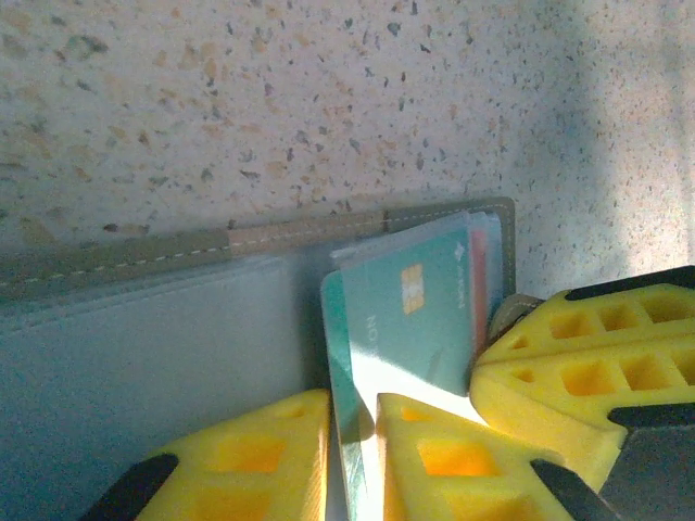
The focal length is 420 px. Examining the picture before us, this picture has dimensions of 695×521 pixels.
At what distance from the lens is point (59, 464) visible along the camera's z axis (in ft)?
0.229

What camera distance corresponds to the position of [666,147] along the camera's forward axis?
0.249 m

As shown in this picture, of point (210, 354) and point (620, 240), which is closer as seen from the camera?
point (210, 354)

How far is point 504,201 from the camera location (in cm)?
14.5

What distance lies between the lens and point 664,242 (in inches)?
10.44

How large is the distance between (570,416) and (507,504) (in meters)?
0.050

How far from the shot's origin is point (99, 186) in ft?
0.228

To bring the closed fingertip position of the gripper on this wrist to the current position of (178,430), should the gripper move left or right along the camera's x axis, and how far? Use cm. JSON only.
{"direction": "left", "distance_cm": 3.4}

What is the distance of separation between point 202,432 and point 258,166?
51 millimetres

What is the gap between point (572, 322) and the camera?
0.410ft

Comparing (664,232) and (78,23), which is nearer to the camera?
(78,23)

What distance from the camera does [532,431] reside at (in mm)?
108

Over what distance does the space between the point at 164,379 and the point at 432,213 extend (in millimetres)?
82

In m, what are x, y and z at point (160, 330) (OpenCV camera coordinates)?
(-0.035, 0.013, 0.078)

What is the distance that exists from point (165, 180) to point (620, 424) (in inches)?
4.15

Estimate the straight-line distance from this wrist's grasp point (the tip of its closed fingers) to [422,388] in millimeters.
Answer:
24

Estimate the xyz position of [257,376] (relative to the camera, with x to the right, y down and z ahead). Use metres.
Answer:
(-0.019, 0.025, 0.092)

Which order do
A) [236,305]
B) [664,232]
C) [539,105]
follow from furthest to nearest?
[664,232], [539,105], [236,305]

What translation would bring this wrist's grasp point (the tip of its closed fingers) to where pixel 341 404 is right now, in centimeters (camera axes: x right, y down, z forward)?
(-0.2, -0.4, -0.5)

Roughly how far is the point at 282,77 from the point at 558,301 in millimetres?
104

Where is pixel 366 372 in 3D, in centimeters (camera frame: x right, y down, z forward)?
(0.4, 2.4, 9.2)

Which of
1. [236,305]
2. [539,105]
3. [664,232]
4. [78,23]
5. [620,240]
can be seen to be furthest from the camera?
[664,232]

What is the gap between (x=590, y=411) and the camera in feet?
0.315

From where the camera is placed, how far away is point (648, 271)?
0.830 feet

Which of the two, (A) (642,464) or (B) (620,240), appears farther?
(B) (620,240)

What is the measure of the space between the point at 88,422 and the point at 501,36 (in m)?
0.151

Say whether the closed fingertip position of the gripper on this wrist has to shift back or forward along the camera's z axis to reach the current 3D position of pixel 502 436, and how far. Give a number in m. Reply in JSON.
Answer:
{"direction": "back", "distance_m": 0.024}
